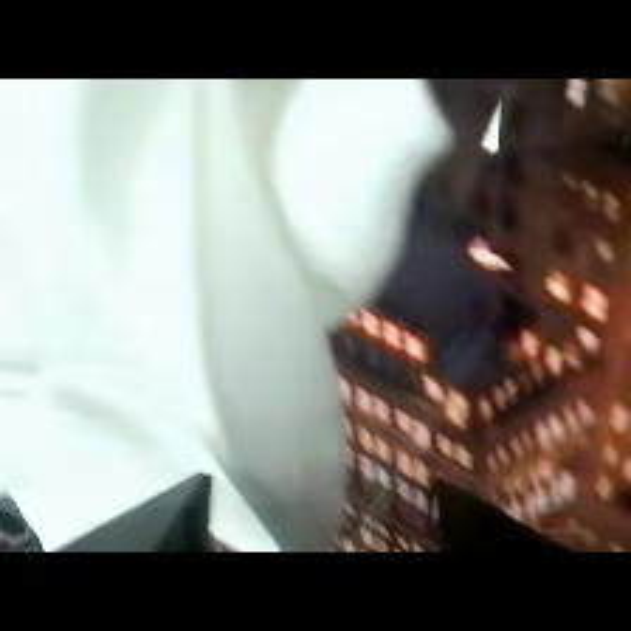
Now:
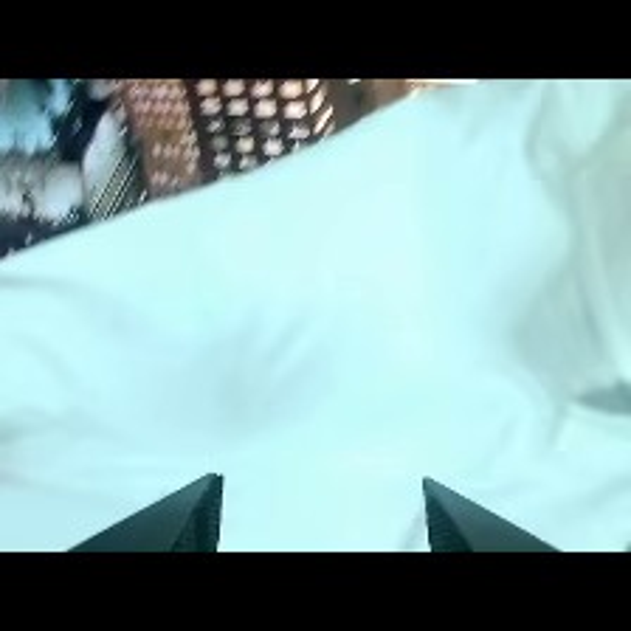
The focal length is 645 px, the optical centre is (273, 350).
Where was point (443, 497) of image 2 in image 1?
on the gripper
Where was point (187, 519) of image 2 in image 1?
on the gripper
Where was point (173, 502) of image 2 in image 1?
on the gripper
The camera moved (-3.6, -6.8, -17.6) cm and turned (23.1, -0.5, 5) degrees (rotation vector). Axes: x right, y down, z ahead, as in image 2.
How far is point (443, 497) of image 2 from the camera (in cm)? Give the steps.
Same point in image 1: it moves with the camera, so can't triangulate
Depth ≈ 14.8 cm
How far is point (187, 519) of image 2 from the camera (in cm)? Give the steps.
Same point in image 1: it moves with the camera, so can't triangulate
Depth ≈ 13.3 cm
